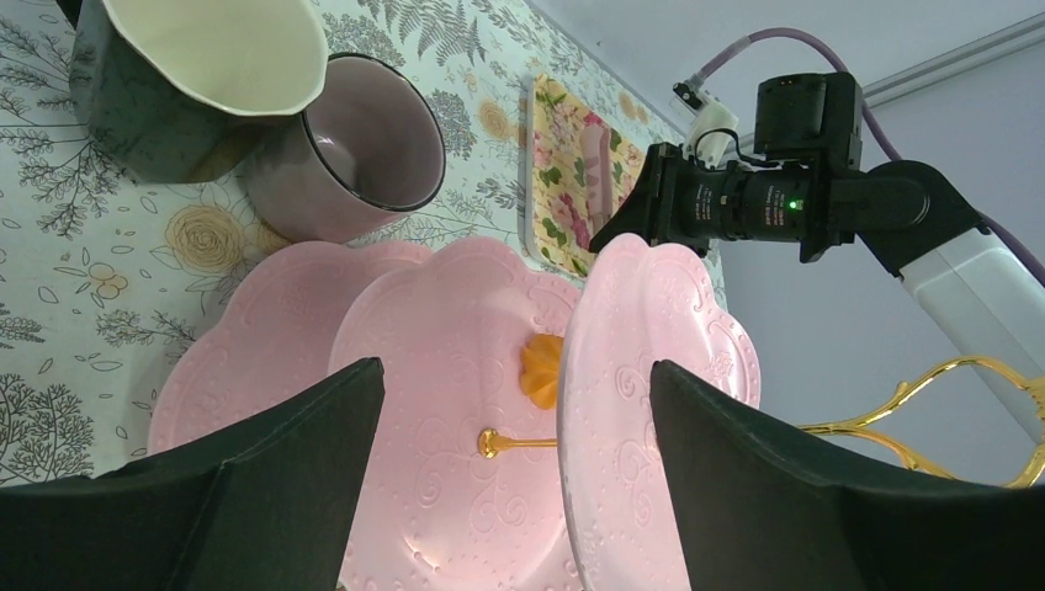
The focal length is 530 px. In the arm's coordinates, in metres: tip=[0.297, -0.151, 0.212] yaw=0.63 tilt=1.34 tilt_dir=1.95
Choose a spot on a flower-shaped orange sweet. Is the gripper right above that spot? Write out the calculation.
Flower-shaped orange sweet: at (542, 351)
Where the gripper would land: (244, 427)
Gap right in the picture ≈ 0.107 m
Gap up in the picture ≈ 0.042 m
Picture right, in the arm's axes = (cos(yaw), sin(yaw)) = (cos(0.63), sin(0.63)) = (0.808, 0.589)
Picture up, in the arm's axes = (-sin(yaw), cos(yaw)) = (-0.589, 0.808)
Move = gap right * picture right + gap up * picture up = 0.107 * (0.808, 0.589) + 0.042 * (-0.589, 0.808) = (0.062, 0.097) m
New position = tip + move = (0.297, -0.151) + (0.062, 0.097) = (0.359, -0.054) m
Distance to move = sqrt(0.062^2 + 0.097^2) = 0.115 m
Lined up (within 0.02 m)? 0.115 >= 0.02, so no
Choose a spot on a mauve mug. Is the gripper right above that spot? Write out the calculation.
Mauve mug: at (367, 166)
Where the gripper would land: (244, 427)
Gap right in the picture ≈ 0.037 m
Gap up in the picture ≈ 0.169 m
Picture right, in the arm's axes = (cos(yaw), sin(yaw)) = (cos(0.63), sin(0.63)) = (0.808, 0.589)
Picture up, in the arm's axes = (-sin(yaw), cos(yaw)) = (-0.589, 0.808)
Move = gap right * picture right + gap up * picture up = 0.037 * (0.808, 0.589) + 0.169 * (-0.589, 0.808) = (-0.070, 0.158) m
New position = tip + move = (0.297, -0.151) + (-0.070, 0.158) = (0.227, 0.007) m
Distance to move = sqrt((-0.070)^2 + 0.158^2) = 0.173 m
Lined up (within 0.02 m)? 0.173 >= 0.02, so no
